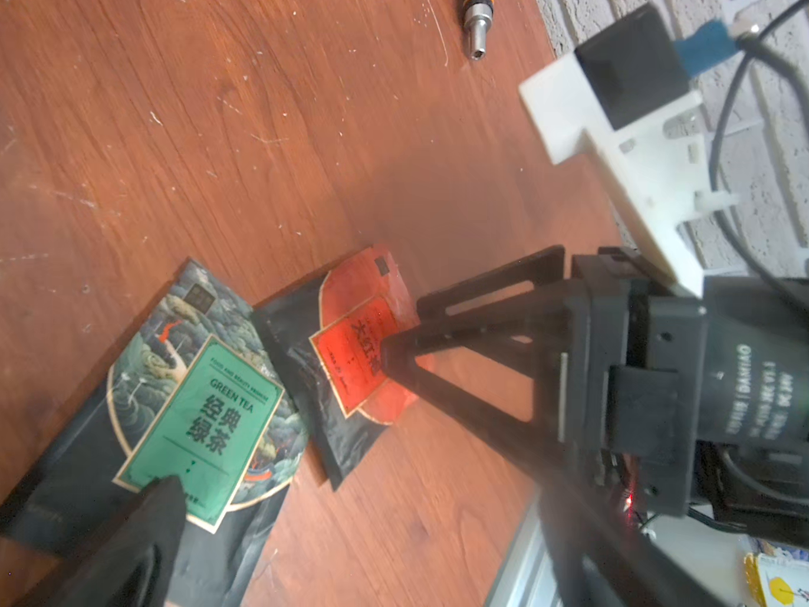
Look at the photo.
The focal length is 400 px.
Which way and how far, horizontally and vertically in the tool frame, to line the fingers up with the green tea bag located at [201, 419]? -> left: 2.3 inches, down: 0.9 inches
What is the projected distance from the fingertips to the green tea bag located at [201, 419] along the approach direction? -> 1.6 inches
